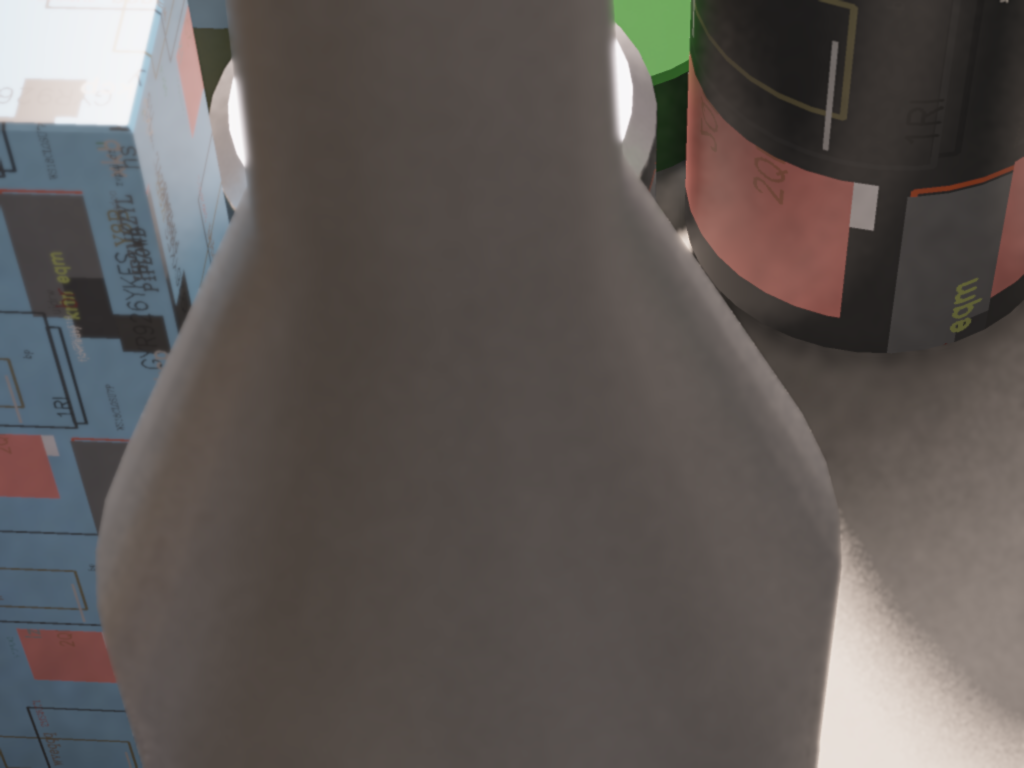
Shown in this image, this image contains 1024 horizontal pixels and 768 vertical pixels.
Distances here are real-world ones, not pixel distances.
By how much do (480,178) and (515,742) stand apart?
0.189 ft

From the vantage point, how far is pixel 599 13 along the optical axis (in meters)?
0.184

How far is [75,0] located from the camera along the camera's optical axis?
0.325 metres

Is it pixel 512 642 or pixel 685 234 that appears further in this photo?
pixel 685 234

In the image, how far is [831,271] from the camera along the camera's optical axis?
47.4 cm

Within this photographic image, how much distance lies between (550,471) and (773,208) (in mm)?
272

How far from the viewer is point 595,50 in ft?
0.608

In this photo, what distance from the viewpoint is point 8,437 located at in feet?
1.192

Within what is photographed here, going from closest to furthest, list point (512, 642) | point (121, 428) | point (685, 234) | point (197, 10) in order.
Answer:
1. point (512, 642)
2. point (121, 428)
3. point (197, 10)
4. point (685, 234)

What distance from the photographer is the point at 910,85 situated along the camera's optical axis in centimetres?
43.2

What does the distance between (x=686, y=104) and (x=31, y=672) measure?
0.193m

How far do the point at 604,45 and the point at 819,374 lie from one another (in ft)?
1.032

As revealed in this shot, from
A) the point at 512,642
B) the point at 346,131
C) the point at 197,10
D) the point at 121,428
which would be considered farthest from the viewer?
the point at 197,10

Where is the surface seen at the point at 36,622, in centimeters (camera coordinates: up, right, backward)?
(-4.0, -7.9, -40.4)

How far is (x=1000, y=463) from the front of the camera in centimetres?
48.0

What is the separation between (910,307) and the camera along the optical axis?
480 millimetres

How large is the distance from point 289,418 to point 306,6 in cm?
4.4

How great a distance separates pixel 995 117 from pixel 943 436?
0.073 meters

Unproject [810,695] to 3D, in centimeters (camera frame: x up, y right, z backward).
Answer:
(-3.1, 3.0, -23.9)

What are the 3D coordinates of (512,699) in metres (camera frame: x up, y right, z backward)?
(-0.028, 0.000, -0.214)

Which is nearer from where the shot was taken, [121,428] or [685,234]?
[121,428]

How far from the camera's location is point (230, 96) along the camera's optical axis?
0.396 metres
